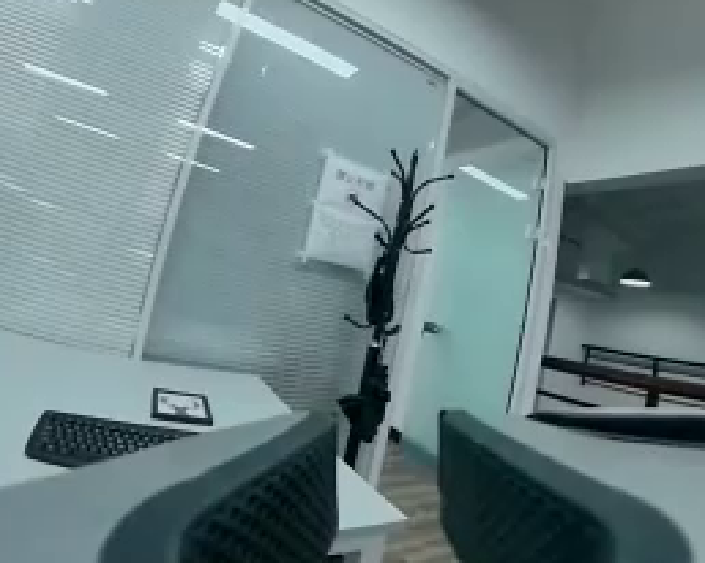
<question>Point to the coat rack, then give the depth in m. (Use skip if it's out of view.)</question>
<answer>(400, 241), 1.49 meters</answer>
<question>Locate a keyboard and estimate the distance from the camera (m). (Use skip if it's out of view.)</question>
<answer>(113, 438), 0.70 meters</answer>
